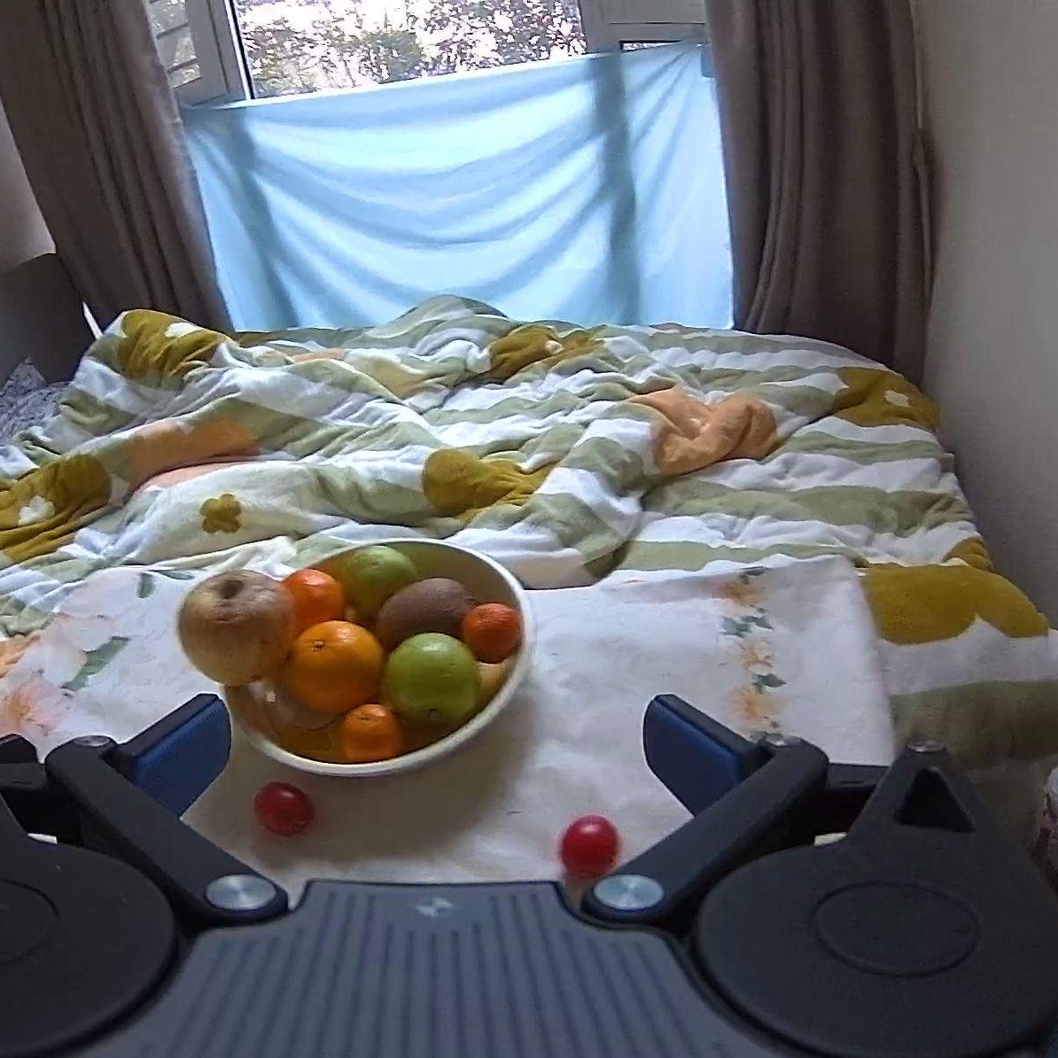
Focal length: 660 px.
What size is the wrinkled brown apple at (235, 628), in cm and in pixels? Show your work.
Actual size: about 6.7 cm
Opposite edges: (235, 571), (235, 686)
Size in pixels = 686 - 571 = 115 px
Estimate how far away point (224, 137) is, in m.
1.387
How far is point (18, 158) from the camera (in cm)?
133.1
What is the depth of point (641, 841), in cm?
29.7
